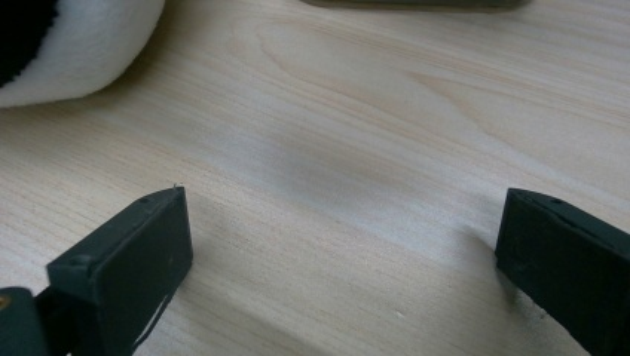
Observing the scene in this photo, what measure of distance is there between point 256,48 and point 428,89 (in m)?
0.074

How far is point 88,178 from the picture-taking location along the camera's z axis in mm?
110

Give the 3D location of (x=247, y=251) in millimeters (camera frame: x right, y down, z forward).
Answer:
(-21, 23, 99)

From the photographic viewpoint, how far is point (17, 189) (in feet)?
0.355

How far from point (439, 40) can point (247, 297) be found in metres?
0.130

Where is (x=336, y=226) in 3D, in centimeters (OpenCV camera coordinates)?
(0.7, 1.5, 10.3)

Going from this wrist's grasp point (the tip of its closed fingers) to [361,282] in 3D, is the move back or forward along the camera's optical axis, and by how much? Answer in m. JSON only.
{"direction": "back", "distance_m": 0.017}

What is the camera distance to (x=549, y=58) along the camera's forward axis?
0.448 feet

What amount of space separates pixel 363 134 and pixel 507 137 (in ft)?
0.175

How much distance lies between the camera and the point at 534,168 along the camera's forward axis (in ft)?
0.369

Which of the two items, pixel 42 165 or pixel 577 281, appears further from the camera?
pixel 42 165

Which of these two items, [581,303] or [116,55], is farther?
[116,55]

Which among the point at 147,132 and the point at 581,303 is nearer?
the point at 581,303

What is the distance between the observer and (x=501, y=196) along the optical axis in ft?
0.353

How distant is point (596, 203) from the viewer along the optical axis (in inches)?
4.19

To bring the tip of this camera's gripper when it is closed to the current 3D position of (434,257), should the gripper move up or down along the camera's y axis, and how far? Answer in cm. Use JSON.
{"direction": "down", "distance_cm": 1.8}

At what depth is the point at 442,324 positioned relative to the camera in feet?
0.295

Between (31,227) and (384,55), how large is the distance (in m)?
0.142

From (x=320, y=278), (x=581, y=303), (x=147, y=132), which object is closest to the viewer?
(x=581, y=303)

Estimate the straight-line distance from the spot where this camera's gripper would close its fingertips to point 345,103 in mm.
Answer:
38

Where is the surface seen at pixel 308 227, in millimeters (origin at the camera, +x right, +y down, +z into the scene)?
(-2, 16, 103)

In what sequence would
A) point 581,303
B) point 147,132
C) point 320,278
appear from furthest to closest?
point 147,132, point 320,278, point 581,303

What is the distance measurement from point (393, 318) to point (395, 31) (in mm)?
119

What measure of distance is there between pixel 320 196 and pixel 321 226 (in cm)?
1.0

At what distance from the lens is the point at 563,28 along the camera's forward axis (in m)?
0.145

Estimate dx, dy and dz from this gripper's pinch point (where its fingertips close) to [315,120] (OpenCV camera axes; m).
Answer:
(-0.008, -0.028, 0.009)

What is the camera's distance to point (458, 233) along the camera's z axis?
102 mm
